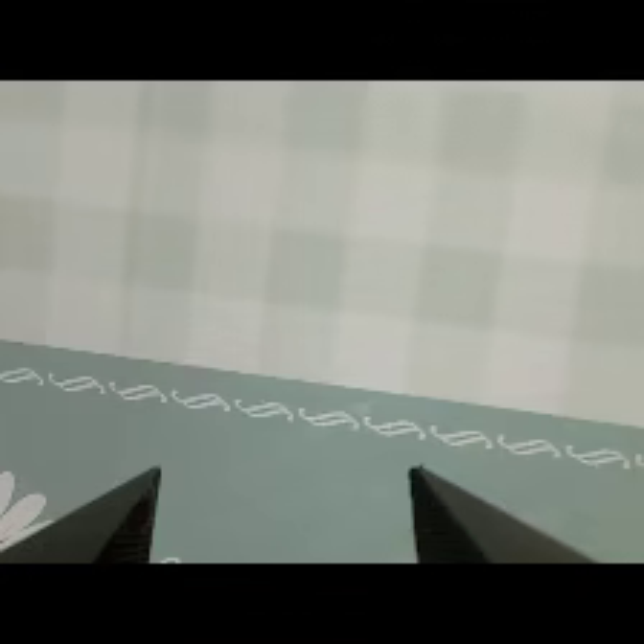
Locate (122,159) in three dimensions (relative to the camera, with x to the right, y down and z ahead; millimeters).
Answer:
(-85, -108, 356)

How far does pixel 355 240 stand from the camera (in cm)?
34.9

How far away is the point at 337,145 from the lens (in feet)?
1.130

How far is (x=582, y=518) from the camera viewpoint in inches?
13.82

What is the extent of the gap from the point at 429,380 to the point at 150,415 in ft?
0.505

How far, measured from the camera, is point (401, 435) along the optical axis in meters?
0.356

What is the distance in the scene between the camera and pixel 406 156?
342 millimetres

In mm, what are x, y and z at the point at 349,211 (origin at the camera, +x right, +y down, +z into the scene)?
(37, -78, 348)

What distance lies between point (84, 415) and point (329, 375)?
0.454ft

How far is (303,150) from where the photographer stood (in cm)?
34.6

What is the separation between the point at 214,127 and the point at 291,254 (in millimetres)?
78

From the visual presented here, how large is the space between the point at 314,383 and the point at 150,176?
0.468 ft

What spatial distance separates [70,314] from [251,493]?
0.141 meters

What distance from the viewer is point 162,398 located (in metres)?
0.365

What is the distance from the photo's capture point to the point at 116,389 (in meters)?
0.367

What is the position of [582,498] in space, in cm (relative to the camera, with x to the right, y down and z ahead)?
(16.0, 7.4, 35.0)

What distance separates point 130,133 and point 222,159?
0.052m

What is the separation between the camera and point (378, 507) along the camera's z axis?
1.181 feet
